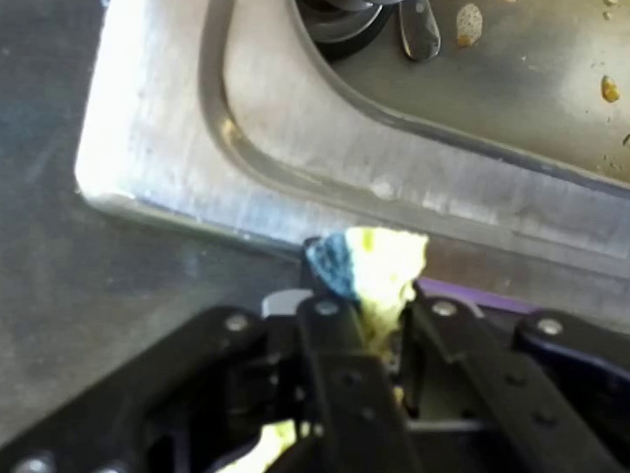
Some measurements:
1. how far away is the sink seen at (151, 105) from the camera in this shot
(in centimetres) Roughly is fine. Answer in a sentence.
Looking through the camera, the sink seen at (151, 105) is about 14 centimetres away.
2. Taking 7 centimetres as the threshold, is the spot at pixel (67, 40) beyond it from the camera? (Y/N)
Y
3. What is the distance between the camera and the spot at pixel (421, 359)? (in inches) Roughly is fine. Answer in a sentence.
The distance from the camera to the spot at pixel (421, 359) is 5 inches.
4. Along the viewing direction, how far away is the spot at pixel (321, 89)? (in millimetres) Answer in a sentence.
In this image, the depth of the spot at pixel (321, 89) is roughly 163 millimetres.
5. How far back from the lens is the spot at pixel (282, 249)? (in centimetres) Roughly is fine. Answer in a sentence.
The distance from the camera to the spot at pixel (282, 249) is 17 centimetres.
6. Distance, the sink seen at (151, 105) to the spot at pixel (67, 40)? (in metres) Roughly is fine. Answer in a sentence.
Going straight from the sink seen at (151, 105) to the spot at pixel (67, 40) covers 0.02 metres.
